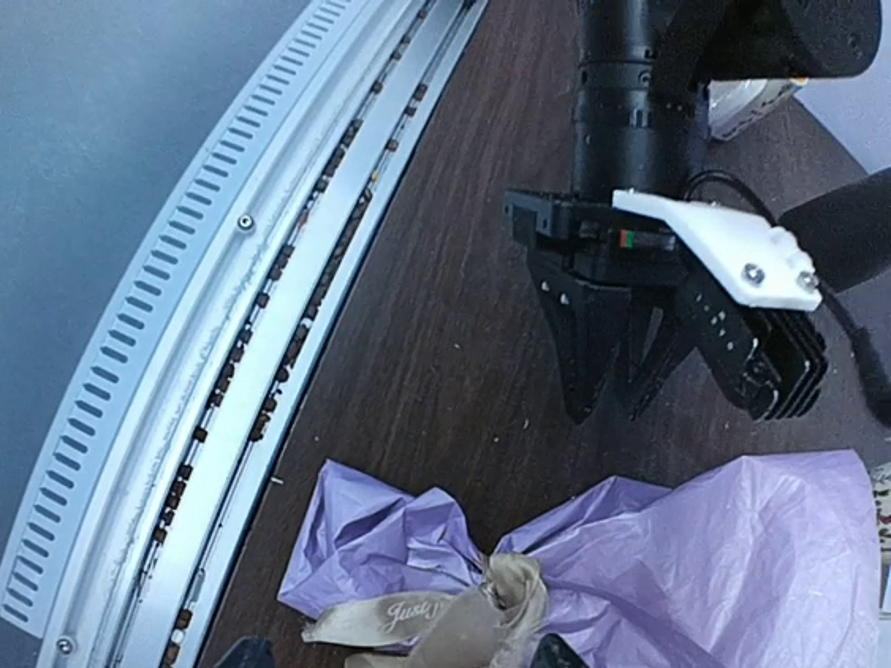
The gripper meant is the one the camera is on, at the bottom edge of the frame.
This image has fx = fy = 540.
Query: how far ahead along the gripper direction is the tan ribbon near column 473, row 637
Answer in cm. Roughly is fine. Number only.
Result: 10
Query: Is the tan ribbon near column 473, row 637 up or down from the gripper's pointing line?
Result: down
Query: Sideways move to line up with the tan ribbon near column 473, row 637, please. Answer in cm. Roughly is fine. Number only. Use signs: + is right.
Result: +4
